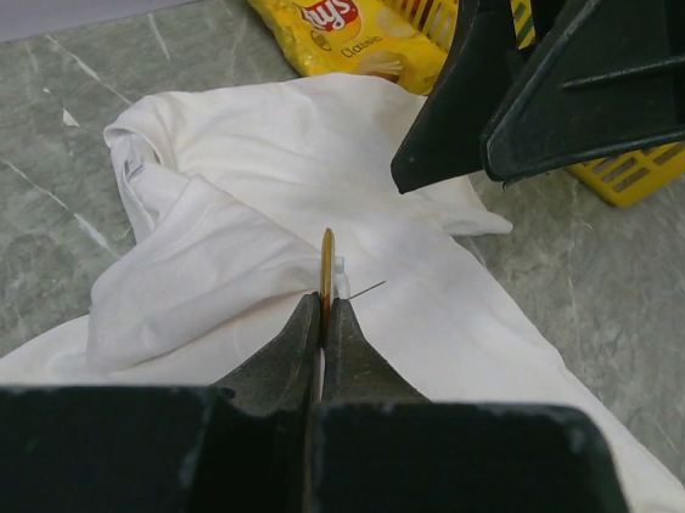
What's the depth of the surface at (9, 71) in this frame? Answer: around 354 millimeters
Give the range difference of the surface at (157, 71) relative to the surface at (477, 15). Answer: around 203 millimeters
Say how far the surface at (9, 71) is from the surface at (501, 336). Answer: around 422 millimeters
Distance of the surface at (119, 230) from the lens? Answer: around 315 millimeters
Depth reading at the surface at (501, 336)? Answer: around 363 millimeters
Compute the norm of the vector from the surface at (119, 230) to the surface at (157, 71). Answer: around 166 millimeters
